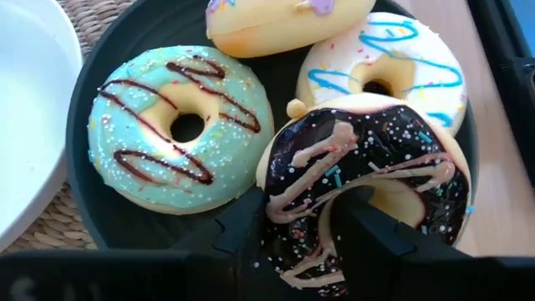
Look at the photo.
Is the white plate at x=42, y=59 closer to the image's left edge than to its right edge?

Yes.

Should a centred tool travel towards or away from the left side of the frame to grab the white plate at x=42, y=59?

Towards.

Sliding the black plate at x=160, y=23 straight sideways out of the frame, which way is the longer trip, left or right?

Right.

